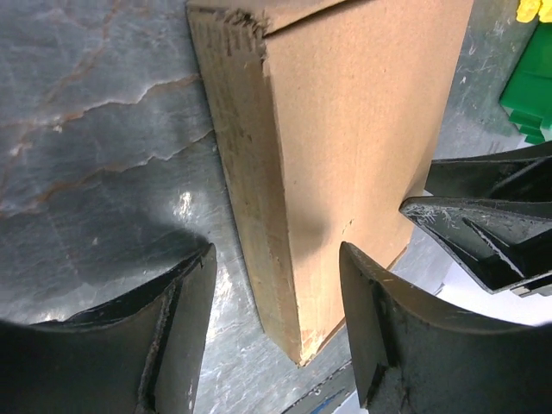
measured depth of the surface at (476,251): 8.4 inches.
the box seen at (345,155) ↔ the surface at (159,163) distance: 2.7 inches.
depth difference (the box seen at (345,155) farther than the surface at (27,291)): 1.1 inches.
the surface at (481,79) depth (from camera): 12.5 inches.
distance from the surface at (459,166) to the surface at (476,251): 2.2 inches.
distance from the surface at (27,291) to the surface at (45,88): 2.4 inches.
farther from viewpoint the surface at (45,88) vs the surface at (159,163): The surface at (159,163).
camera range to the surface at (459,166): 8.7 inches.
